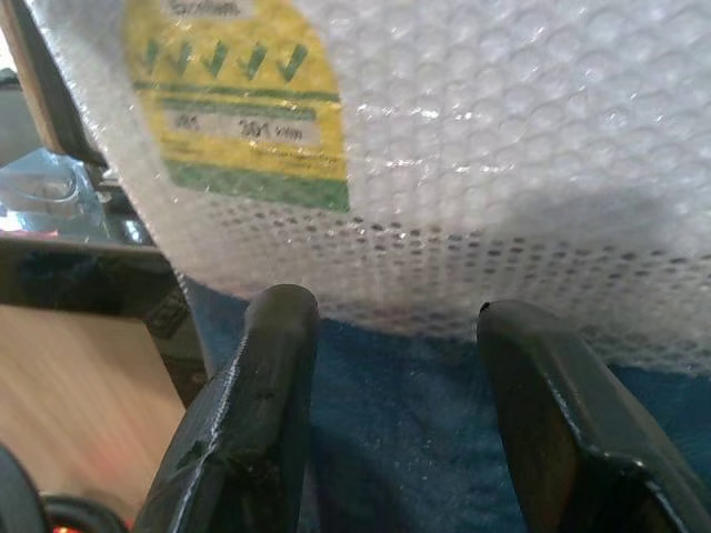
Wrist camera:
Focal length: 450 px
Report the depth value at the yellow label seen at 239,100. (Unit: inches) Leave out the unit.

5.7

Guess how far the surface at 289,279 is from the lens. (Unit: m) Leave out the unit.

0.210

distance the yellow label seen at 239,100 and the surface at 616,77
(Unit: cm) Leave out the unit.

10.8

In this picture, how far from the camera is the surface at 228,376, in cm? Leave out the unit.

6.5

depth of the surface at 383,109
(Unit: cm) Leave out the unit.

13.6

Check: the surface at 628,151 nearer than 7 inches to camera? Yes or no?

Yes

